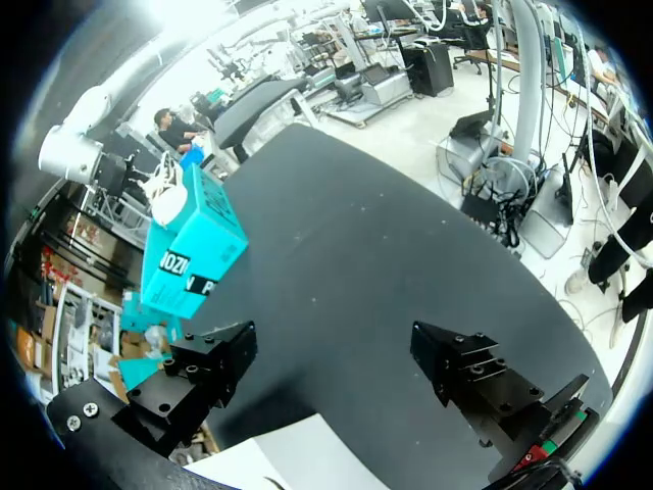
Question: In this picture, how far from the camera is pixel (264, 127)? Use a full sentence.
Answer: Seen from the camera, pixel (264, 127) lies at a depth of 250.1 centimetres.

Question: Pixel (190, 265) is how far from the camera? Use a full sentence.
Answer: The estimated depth of pixel (190, 265) from the camera is 40.2 centimetres.

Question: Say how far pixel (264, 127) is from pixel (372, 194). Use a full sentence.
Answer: The 3D distance between pixel (264, 127) and pixel (372, 194) comes to 283.0 centimetres.

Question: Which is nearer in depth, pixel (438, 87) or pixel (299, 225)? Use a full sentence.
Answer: Between pixel (438, 87) and pixel (299, 225), the one closer to the camera is pixel (299, 225).

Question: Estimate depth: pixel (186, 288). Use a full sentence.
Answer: Pixel (186, 288) is at a depth of 42.2 centimetres.

